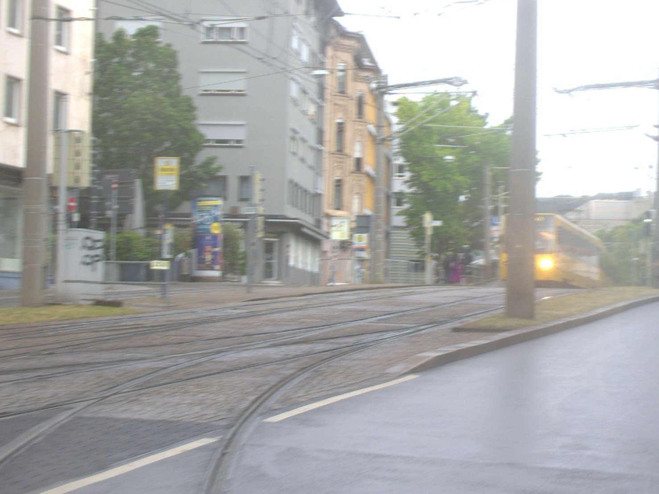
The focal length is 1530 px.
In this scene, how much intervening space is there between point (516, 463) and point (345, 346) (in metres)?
10.3

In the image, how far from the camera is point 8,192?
47.5m

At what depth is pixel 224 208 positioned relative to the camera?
69480 mm

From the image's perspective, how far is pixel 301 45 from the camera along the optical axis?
78236 millimetres

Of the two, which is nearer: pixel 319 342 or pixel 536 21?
pixel 319 342

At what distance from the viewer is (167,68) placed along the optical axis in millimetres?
73291

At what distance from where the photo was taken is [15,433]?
11.2 metres

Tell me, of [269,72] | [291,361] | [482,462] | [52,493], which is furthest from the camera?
[269,72]

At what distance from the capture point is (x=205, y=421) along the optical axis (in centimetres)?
1215

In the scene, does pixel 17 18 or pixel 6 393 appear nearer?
pixel 6 393

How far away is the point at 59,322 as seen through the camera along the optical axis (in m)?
25.7

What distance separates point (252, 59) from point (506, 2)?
171 feet

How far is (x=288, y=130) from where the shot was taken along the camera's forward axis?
7817 cm

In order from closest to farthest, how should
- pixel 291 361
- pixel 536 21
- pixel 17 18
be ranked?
pixel 291 361, pixel 536 21, pixel 17 18

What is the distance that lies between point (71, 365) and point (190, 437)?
6.32 m

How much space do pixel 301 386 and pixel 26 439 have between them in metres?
4.58

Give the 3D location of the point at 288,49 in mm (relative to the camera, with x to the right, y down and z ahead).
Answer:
(-2125, -10079, 78394)

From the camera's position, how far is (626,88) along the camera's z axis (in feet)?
175

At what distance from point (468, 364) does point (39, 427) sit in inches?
316

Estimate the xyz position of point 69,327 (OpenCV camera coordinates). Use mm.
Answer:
(-4198, 1294, 24697)

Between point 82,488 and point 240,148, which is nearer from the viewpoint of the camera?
point 82,488

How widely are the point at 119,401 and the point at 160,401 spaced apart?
406 mm

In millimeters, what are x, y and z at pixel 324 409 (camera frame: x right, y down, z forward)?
(-45, 1394, 13204)
